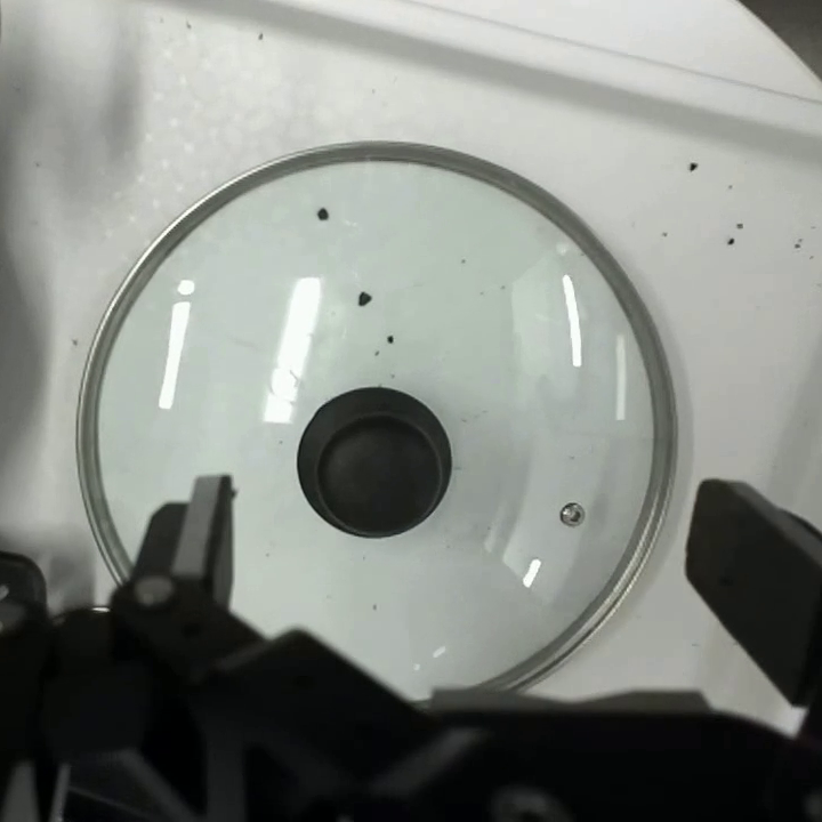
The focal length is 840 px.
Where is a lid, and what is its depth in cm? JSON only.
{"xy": [377, 349], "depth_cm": 35.0}
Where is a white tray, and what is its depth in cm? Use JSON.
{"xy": [144, 101], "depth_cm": 34.1}
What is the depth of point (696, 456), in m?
0.346
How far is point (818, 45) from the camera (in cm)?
100.1
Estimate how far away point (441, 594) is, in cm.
36.2
